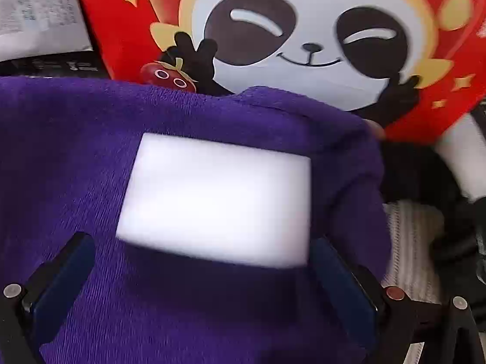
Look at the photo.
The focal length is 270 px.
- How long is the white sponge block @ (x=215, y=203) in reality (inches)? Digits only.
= 3.1
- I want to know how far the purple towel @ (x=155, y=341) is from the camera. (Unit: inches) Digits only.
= 4.2
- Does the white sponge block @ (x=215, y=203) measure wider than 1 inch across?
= Yes
